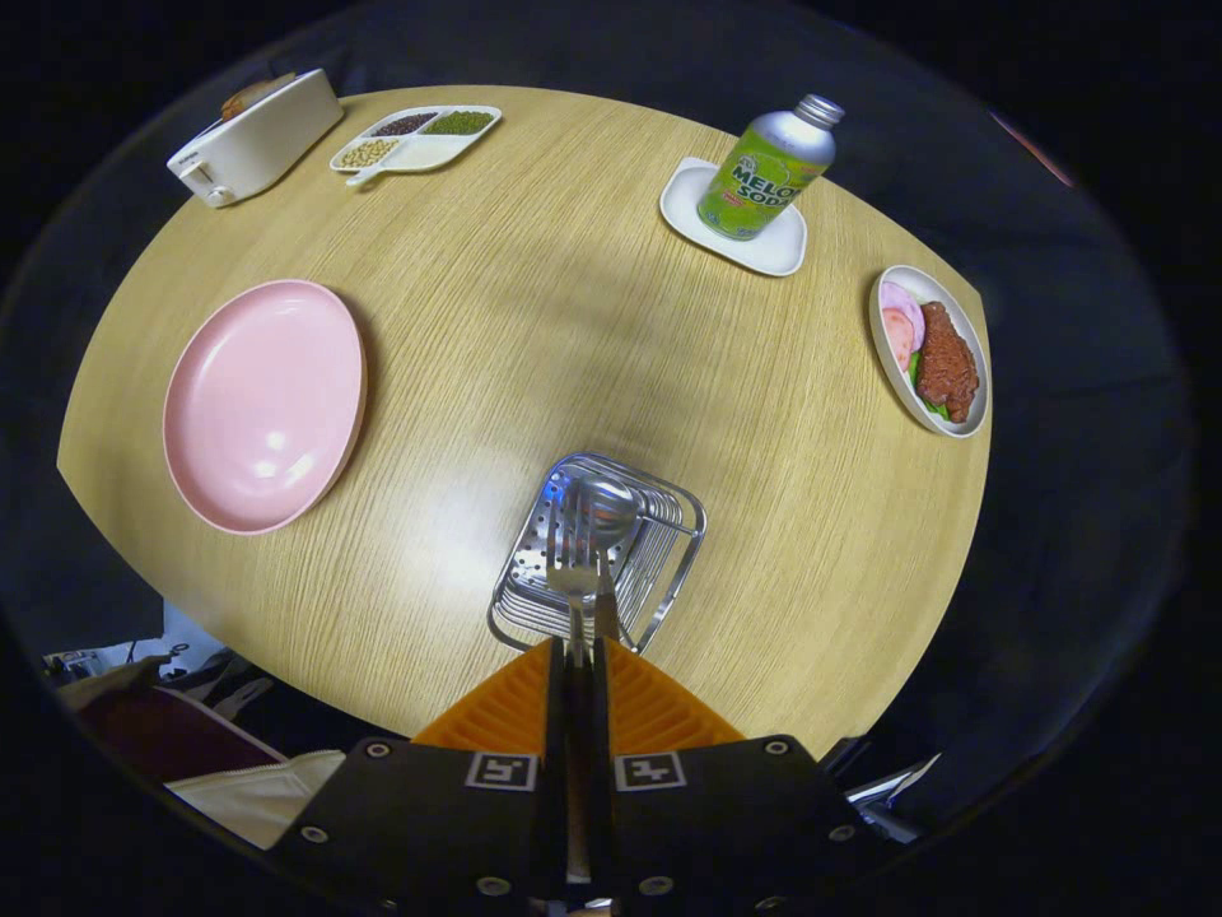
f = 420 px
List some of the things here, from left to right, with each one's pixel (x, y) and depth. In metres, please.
- pink plate: [262, 408]; 0.251 m
- white divided dish: [779, 248]; 0.294 m

